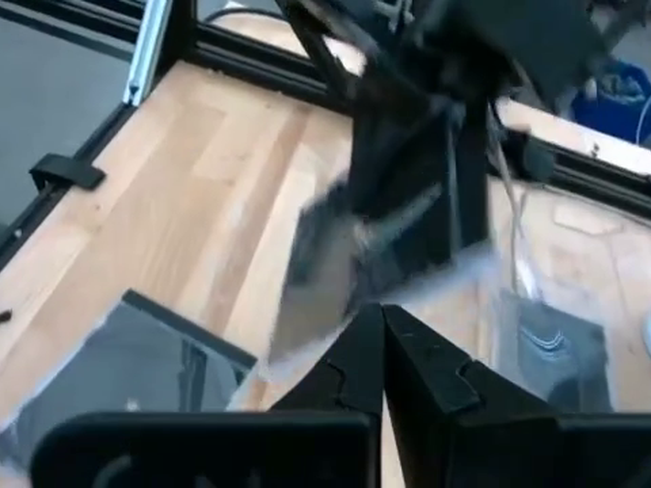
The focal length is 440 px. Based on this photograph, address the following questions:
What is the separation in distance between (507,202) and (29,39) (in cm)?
196.7

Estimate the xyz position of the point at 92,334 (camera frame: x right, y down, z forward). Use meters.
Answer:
(-0.180, 0.070, 0.344)

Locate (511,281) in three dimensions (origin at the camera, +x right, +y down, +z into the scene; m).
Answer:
(0.206, 0.041, 0.478)

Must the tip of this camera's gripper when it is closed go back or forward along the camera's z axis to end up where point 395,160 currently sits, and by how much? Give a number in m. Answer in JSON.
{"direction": "forward", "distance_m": 0.128}

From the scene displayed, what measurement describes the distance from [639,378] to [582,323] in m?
0.075

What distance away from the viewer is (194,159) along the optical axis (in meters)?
0.476

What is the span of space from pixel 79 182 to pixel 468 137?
36.2 centimetres

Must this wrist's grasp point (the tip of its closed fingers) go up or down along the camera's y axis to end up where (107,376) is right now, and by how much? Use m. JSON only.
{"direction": "down", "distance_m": 0.079}

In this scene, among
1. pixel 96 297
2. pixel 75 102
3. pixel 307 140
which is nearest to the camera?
pixel 96 297

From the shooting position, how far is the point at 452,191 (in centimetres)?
20.3

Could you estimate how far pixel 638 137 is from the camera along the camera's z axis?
2.388 m

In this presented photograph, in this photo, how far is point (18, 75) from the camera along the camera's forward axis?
63.00 inches

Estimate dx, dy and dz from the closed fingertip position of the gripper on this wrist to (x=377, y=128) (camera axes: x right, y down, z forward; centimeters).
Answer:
(1.5, -8.3, 13.2)

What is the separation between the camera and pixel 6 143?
1.396 meters

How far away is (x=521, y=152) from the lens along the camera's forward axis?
0.829ft

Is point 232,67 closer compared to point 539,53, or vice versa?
point 539,53

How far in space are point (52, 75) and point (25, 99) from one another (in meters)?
0.165

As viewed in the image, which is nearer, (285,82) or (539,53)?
(539,53)

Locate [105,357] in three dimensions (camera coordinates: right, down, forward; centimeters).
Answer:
(-16.7, 8.6, 33.6)

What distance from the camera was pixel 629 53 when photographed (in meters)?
2.818

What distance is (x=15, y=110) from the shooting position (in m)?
1.490

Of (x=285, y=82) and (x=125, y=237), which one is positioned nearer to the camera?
(x=125, y=237)

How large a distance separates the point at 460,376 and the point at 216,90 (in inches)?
21.75

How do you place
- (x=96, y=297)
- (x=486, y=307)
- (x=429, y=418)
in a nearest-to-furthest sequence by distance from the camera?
(x=429, y=418) < (x=96, y=297) < (x=486, y=307)

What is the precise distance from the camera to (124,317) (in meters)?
0.358

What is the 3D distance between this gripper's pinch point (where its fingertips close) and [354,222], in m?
0.142

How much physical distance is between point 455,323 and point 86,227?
1.167 feet
